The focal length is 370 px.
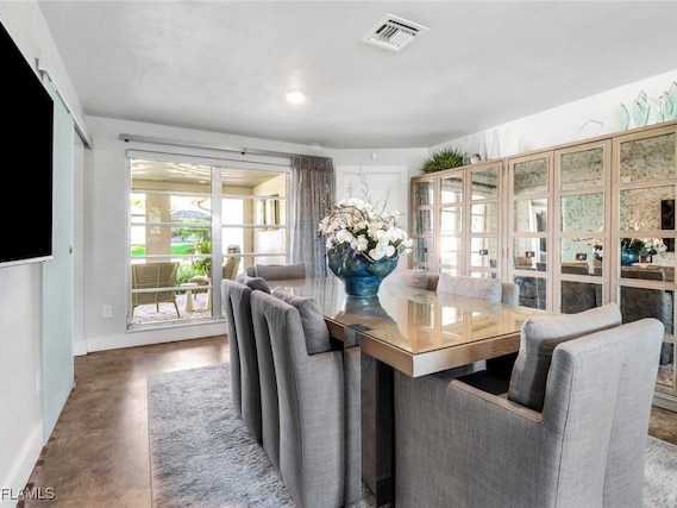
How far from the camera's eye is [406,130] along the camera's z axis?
4.34m

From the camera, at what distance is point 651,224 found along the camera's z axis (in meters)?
2.58

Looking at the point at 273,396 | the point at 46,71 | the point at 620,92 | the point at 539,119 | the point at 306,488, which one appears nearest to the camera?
the point at 306,488

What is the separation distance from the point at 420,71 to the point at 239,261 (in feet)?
10.4

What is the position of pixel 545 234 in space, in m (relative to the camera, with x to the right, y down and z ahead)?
(1.88, -0.17, 3.29)

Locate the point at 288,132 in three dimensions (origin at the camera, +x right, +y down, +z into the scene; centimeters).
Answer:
(-59, -144, 446)

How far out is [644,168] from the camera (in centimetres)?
261

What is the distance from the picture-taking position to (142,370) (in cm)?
340

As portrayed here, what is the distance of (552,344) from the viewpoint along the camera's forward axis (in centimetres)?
108

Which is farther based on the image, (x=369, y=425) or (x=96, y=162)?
(x=96, y=162)

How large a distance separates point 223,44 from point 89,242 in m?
2.72

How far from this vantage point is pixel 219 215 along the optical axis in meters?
4.69

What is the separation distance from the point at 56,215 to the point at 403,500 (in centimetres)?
254

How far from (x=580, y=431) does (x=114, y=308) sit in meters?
4.41

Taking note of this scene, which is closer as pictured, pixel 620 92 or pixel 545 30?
pixel 545 30

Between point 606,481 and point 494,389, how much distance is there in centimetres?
44

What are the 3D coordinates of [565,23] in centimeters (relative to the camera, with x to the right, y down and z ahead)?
(136, -138, 217)

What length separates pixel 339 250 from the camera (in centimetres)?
227

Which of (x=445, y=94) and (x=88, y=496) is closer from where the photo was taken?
(x=88, y=496)

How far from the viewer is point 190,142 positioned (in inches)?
171

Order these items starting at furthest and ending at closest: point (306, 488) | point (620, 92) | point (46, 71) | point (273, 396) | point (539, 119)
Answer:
point (539, 119), point (620, 92), point (46, 71), point (273, 396), point (306, 488)

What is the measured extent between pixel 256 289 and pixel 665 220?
9.18 ft

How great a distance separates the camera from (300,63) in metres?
2.72
